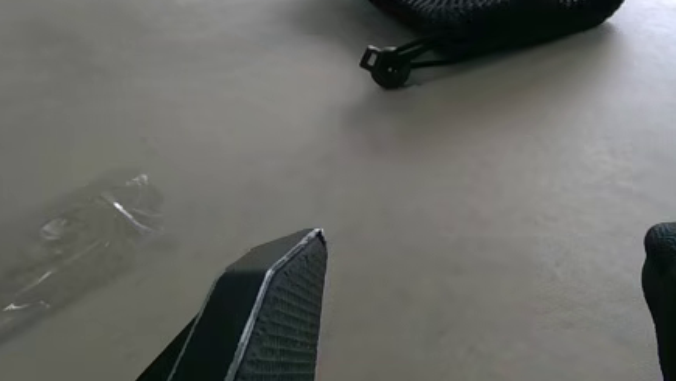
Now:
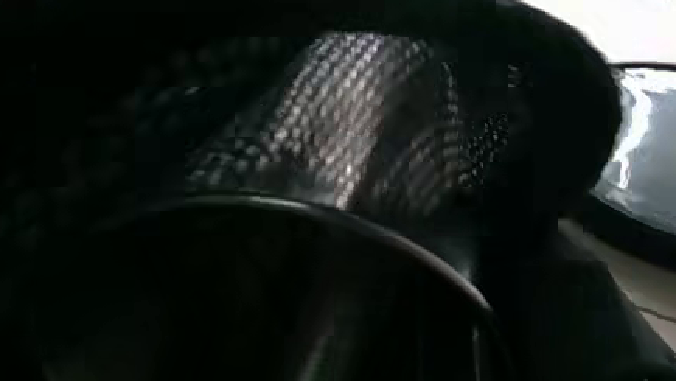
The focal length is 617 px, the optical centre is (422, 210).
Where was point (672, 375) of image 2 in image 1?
on the gripper
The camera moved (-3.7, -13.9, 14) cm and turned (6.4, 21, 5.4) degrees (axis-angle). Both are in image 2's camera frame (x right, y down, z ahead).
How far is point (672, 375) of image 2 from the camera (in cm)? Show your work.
In image 1: it moves with the camera, so can't triangulate
Depth by eye ≈ 5.9 cm
